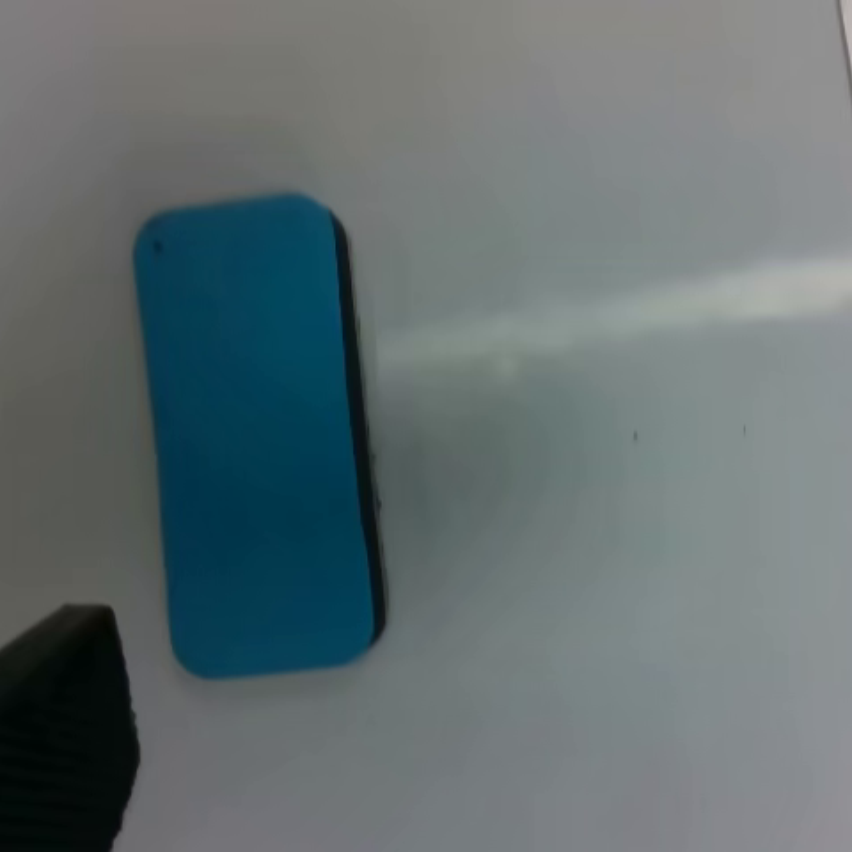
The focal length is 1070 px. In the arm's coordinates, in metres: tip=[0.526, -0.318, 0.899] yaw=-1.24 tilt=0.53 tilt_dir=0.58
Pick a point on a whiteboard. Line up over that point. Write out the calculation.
Whiteboard: at (536, 748)
Spot straight below the gripper: (626, 632)
Gap right in the image ≈ -0.022 m
Gap up in the image ≈ -0.026 m
Image right, in the arm's axes = (cos(yaw), sin(yaw)) = (cos(-1.24), sin(-1.24)) = (0.325, -0.946)
Image up, in the arm's axes = (-sin(yaw), cos(yaw)) = (0.946, 0.325)
Move = gap right × image right + gap up × image up = -0.022 × (0.325, -0.946) + (-0.026) × (0.946, 0.325) = (-0.032, 0.012) m
Goal = tip + move = (0.526, -0.318) + (-0.032, 0.012) = (0.494, -0.306) m
Distance to move = √((-0.032)² + 0.012²) = 0.034 m
Already lined up (within 0.02 m)? 0.034 ≥ 0.02, so no
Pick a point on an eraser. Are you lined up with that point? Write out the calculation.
Eraser: at (263, 435)
Spot straight below the gripper: (626, 632)
Gap right in the image ≈ -0.085 m
Gap up in the image ≈ 0.047 m
Image right, in the arm's axes = (cos(yaw), sin(yaw)) = (cos(-1.24), sin(-1.24)) = (0.325, -0.946)
Image up, in the arm's axes = (-sin(yaw), cos(yaw)) = (0.946, 0.325)
Move = gap right × image right + gap up × image up = -0.085 × (0.325, -0.946) + 0.047 × (0.946, 0.325) = (0.017, 0.096) m
Goal = tip + move = (0.526, -0.318) + (0.017, 0.096) = (0.543, -0.222) m
Distance to move = √(0.017² + 0.096²) = 0.097 m
Lined up (within 0.02 m)? 0.097 ≥ 0.02, so no
